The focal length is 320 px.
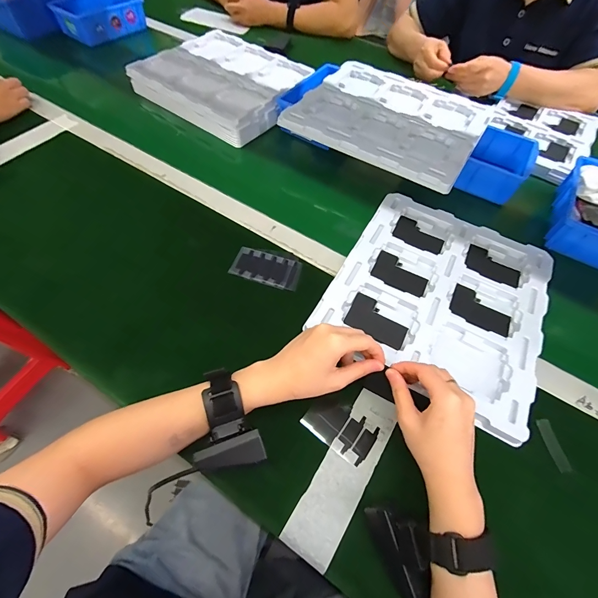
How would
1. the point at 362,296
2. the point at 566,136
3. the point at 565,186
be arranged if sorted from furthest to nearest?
the point at 566,136 → the point at 565,186 → the point at 362,296

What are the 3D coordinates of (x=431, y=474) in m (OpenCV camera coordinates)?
(0.115, 0.152, 0.277)

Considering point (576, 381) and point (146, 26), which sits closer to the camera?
point (576, 381)

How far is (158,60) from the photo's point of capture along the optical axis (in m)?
0.712

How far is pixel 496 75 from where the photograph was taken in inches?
26.89

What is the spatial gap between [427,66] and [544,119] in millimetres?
290

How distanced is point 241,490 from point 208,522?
0.774ft

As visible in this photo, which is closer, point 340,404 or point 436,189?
point 340,404

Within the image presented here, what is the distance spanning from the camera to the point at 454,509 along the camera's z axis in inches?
10.40

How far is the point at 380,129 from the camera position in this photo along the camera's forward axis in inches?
22.19

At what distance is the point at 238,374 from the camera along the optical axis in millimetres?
328

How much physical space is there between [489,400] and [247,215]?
420 millimetres

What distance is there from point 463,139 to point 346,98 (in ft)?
0.736

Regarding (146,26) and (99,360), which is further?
(146,26)

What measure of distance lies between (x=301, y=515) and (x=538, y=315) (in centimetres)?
39.4

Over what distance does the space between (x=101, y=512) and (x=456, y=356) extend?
105.8cm

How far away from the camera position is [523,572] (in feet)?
1.045

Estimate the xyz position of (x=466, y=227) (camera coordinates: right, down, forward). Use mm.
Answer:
(275, -117, 525)

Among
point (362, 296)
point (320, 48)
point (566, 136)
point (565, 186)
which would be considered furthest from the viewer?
point (320, 48)

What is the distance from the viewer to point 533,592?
0.309 metres

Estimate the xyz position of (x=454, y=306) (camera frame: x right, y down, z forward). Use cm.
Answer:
(21.5, 1.1, 44.2)

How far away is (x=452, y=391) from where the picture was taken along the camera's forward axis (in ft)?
0.954

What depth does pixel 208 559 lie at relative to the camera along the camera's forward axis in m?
0.467
